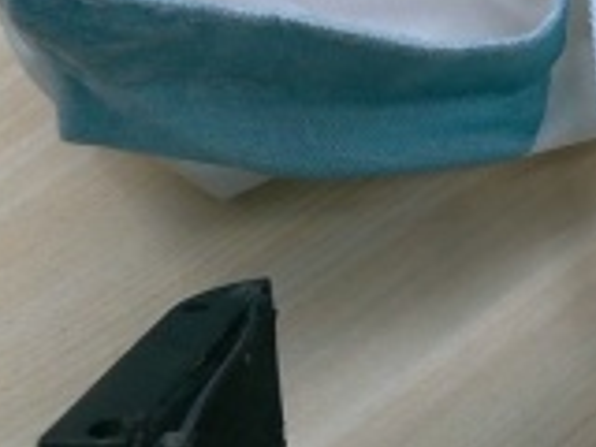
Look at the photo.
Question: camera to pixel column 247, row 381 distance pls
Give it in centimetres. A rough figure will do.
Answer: It's 9 centimetres away.

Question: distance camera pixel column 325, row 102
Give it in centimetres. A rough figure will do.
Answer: 14 centimetres from the camera.

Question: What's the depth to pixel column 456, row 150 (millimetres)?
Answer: Depth: 143 millimetres.

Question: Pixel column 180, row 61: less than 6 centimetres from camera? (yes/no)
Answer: no

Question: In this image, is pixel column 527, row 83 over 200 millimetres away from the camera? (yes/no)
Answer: no

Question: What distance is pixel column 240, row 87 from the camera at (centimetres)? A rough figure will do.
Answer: Maybe 13 centimetres.

